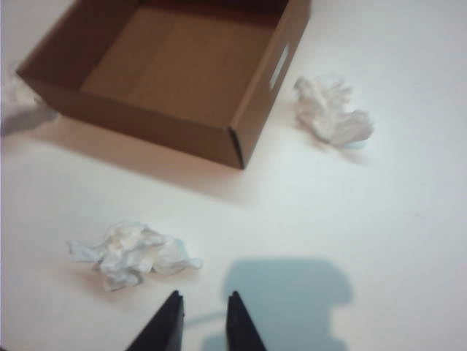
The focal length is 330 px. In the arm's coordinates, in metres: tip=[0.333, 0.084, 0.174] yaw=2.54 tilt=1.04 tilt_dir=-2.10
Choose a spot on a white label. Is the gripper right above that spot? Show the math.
White label: at (284, 55)
Going straight down, the gripper lands at: (253, 332)
Error right in the image ≈ 0.032 m
Error up in the image ≈ 0.218 m
Image right, in the arm's axes = (cos(yaw), sin(yaw)) = (cos(2.54), sin(2.54)) = (-0.824, 0.566)
Image up, in the arm's axes = (-sin(yaw), cos(yaw)) = (-0.566, -0.824)
Move = error right * image right + error up * image up = 0.032 * (-0.824, 0.566) + 0.218 * (-0.566, -0.824) = (-0.150, -0.162) m
New position = tip + move = (0.333, 0.084) + (-0.150, -0.162) = (0.183, -0.078) m
Distance to move = sqrt((-0.150)^2 + (-0.162)^2) = 0.221 m
Lined up (within 0.02 m)? 0.221 >= 0.02, so no
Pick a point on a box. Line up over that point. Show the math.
Box: at (180, 74)
Going straight down, the gripper lands at: (253, 332)
Error right in the image ≈ -0.073 m
Error up in the image ≈ 0.236 m
Image right, in the arm's axes = (cos(yaw), sin(yaw)) = (cos(2.54), sin(2.54)) = (-0.824, 0.566)
Image up, in the arm's axes = (-sin(yaw), cos(yaw)) = (-0.566, -0.824)
Move = error right * image right + error up * image up = -0.073 * (-0.824, 0.566) + 0.236 * (-0.566, -0.824) = (-0.073, -0.236) m
New position = tip + move = (0.333, 0.084) + (-0.073, -0.236) = (0.260, -0.152) m
Distance to move = sqrt((-0.073)^2 + (-0.236)^2) = 0.247 m
Lined up before moving (within 0.02 m)? 0.247 >= 0.02, so no
